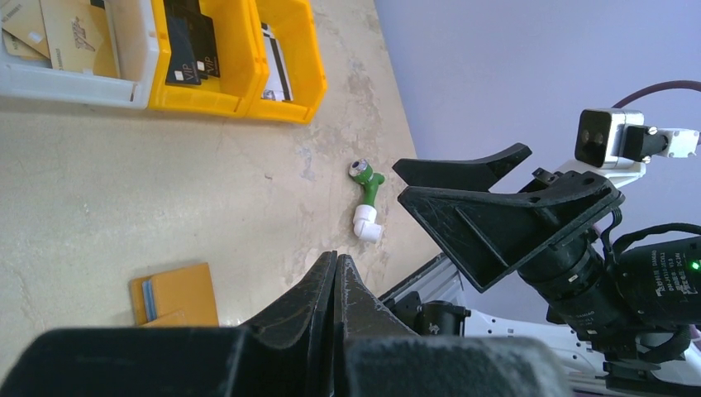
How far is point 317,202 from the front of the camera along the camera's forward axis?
1.908 ft

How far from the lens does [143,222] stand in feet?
1.266

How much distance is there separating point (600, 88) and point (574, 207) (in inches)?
20.92

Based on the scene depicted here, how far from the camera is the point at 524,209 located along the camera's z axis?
8.62 inches

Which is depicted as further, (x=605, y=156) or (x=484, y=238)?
(x=605, y=156)

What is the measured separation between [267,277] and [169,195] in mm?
166

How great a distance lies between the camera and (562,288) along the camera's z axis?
26.7cm

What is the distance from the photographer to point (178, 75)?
41.8 centimetres

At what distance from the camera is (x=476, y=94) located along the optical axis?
0.749m

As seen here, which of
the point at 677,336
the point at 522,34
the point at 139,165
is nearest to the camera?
the point at 677,336

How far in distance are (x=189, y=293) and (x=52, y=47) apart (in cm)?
27.2

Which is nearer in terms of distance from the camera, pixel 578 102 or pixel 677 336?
pixel 677 336

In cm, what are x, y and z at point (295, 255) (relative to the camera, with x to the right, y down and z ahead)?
(-9.0, 8.1, 53.0)

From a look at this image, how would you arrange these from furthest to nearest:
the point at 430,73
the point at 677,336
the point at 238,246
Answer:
the point at 430,73 > the point at 238,246 > the point at 677,336

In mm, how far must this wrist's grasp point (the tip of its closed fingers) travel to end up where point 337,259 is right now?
15

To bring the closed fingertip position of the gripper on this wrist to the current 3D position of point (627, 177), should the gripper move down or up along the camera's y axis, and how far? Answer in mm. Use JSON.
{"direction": "up", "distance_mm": 41}

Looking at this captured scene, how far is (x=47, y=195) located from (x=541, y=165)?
0.751m

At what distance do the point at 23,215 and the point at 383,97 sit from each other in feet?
2.103

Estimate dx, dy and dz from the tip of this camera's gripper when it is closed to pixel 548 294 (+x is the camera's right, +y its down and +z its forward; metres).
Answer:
(0.161, 0.049, 0.132)

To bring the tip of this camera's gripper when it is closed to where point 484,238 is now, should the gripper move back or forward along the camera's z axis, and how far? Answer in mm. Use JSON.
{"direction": "forward", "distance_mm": 77}

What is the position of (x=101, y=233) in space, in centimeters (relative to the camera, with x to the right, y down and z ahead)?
(-25.7, 3.2, 35.5)

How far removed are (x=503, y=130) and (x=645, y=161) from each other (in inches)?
20.26

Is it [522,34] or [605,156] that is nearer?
[605,156]

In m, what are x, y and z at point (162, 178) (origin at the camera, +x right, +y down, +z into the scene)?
(-0.224, -0.027, 0.409)

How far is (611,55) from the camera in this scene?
0.588 metres

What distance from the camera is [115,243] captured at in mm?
362

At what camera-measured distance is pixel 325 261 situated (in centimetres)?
13.0
